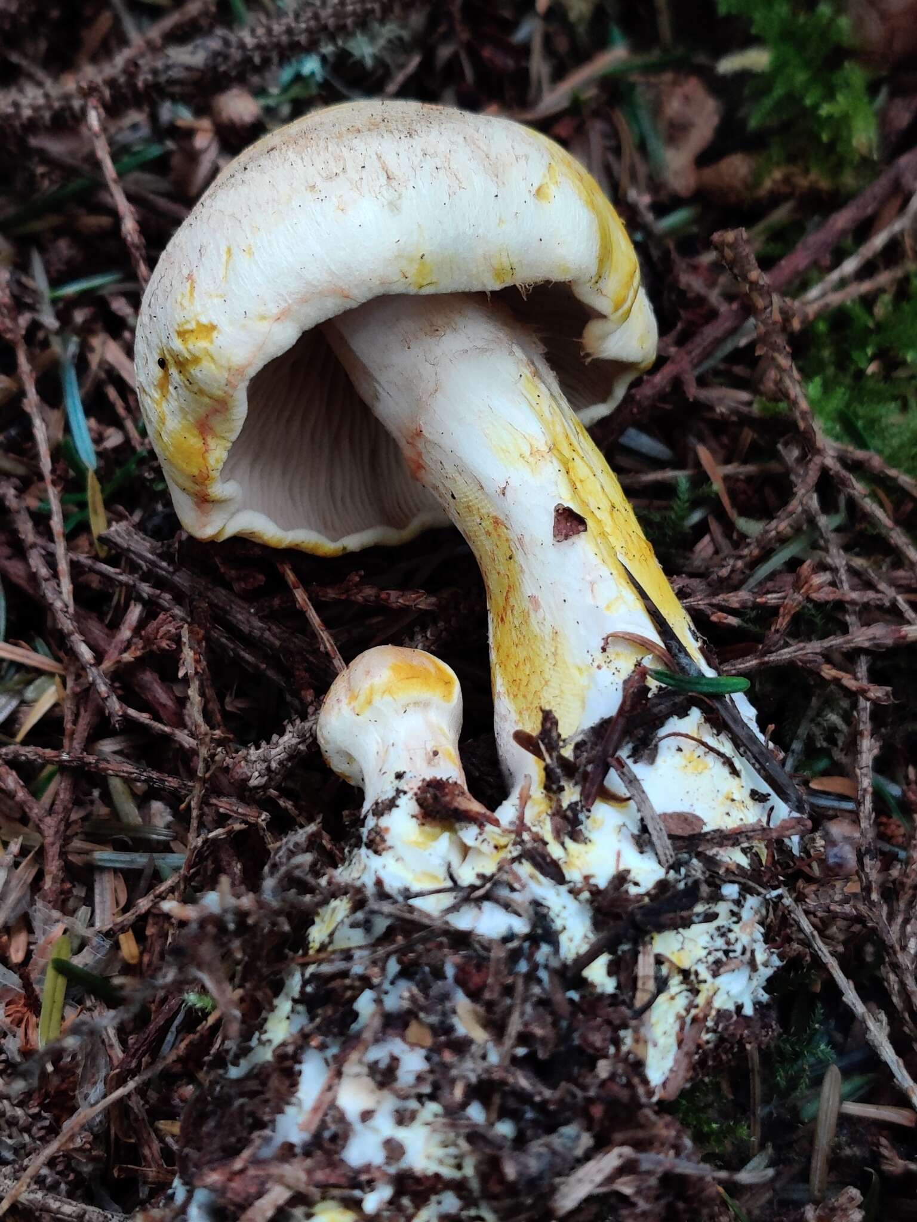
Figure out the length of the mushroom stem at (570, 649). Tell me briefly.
Around 120 mm long.
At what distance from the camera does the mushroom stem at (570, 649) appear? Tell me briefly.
About 192 mm from the camera.
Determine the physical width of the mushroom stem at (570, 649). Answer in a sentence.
My estimate is 30 mm.
